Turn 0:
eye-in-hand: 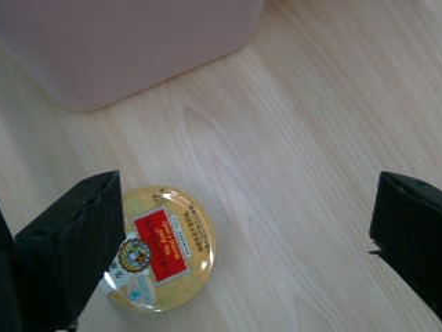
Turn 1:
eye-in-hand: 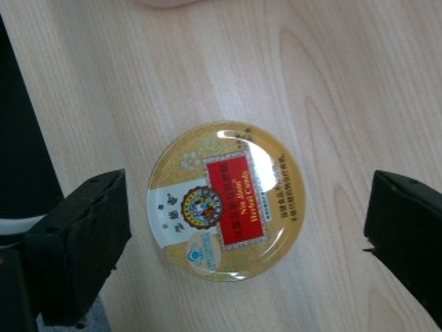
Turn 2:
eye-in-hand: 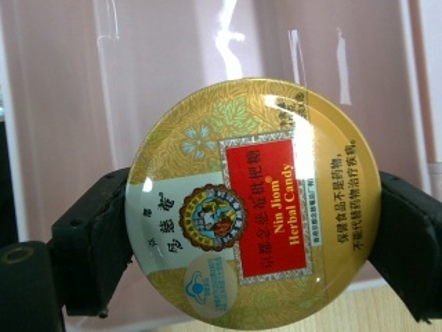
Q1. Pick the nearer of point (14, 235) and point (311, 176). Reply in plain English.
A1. Point (311, 176), I think.

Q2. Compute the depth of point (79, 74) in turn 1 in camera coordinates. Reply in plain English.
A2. It's about 14.8cm away.

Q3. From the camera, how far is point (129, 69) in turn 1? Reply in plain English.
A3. Roughly 15.0cm from the viewpoint.

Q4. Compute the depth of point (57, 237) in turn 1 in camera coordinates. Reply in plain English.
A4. It's roughly 6.1cm from the lens.

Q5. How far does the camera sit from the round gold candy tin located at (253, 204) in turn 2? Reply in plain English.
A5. I'd say 7.8cm.

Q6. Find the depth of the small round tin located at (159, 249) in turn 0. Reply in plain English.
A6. Its depth is about 16.8cm.

